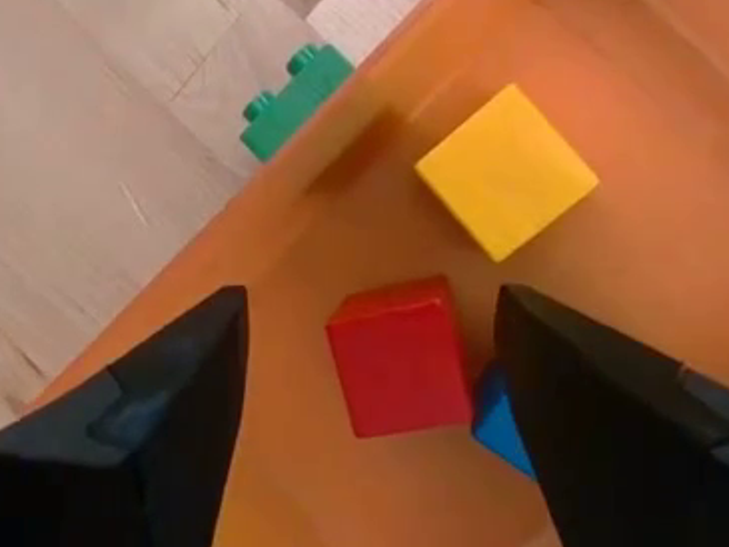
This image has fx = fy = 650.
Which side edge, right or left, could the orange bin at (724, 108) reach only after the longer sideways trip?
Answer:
Left
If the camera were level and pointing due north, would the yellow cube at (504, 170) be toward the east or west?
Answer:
East
